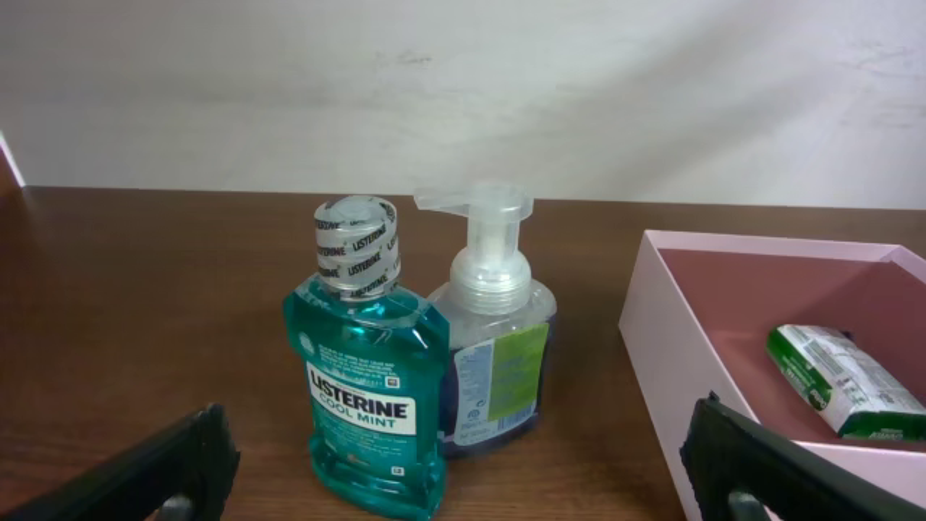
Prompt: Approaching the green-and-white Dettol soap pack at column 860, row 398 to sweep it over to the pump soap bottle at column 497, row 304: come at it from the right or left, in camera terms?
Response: Right

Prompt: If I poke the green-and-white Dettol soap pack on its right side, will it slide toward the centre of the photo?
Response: Yes

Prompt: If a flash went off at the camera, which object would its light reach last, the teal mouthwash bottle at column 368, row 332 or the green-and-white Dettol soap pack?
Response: The green-and-white Dettol soap pack

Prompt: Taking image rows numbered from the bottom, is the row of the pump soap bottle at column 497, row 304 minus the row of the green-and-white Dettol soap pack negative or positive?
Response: Positive

